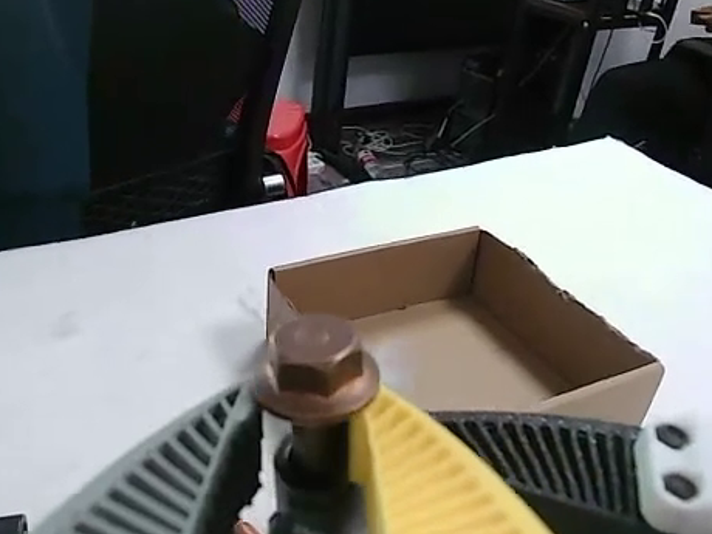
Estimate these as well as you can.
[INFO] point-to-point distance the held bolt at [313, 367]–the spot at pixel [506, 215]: 48 cm
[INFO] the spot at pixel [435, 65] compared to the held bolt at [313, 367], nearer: The held bolt at [313, 367]
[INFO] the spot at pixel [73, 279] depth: 44 cm
